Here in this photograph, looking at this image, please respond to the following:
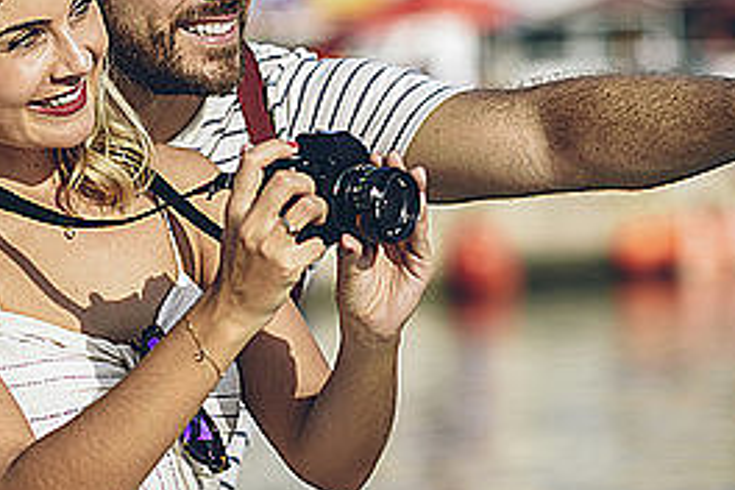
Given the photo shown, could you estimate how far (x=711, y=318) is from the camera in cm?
2990

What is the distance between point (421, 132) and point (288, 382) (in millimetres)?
806

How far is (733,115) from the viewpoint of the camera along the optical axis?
15.0 feet

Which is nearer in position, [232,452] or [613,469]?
[232,452]

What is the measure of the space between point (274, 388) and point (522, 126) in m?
0.89

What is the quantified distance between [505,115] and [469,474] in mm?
15340

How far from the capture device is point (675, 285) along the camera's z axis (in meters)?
33.0

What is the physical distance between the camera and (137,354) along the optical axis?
3939mm

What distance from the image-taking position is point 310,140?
365cm

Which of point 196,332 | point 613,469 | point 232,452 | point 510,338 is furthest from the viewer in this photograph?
point 510,338

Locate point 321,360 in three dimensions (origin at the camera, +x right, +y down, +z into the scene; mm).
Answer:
(-58, 145, 4055)

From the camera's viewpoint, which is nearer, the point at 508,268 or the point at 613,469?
the point at 613,469

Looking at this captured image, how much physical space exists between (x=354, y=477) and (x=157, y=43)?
71 centimetres

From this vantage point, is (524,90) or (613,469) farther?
(613,469)

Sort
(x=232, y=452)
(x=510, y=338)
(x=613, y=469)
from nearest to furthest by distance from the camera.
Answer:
(x=232, y=452) → (x=613, y=469) → (x=510, y=338)

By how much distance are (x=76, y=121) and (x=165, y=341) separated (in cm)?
43

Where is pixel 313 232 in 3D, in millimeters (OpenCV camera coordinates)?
(-60, -14, 3551)

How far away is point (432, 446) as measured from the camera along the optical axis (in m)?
21.5

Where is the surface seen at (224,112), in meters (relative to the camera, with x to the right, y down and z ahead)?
(-0.21, -0.19, 4.65)

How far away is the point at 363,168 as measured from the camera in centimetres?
361

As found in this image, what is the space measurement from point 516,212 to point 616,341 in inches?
180

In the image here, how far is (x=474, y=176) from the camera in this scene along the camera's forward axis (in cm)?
480

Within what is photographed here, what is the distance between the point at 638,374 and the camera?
25.5 meters
